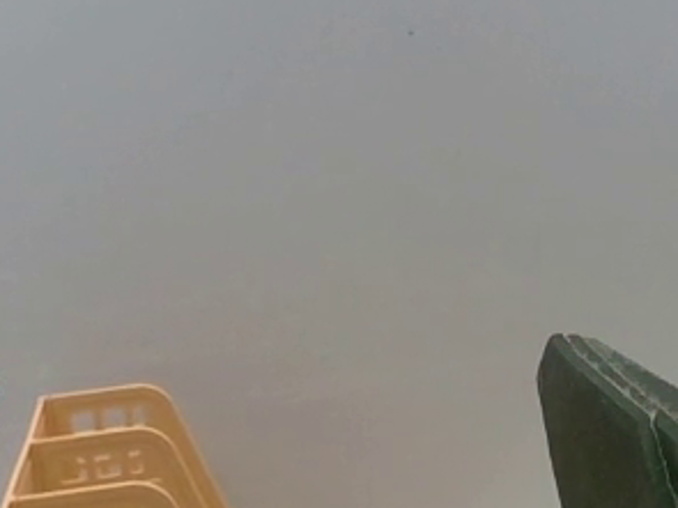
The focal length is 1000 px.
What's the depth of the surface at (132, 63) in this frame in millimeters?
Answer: 672 millimetres.
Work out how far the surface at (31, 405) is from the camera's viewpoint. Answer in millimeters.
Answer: 708 millimetres.
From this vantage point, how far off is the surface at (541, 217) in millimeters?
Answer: 759 millimetres.
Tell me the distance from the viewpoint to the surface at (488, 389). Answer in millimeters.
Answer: 780 millimetres.
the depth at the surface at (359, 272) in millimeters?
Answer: 738 millimetres.
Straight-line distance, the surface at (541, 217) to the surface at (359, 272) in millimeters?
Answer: 145 millimetres.
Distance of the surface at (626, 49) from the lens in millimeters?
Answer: 744 millimetres.
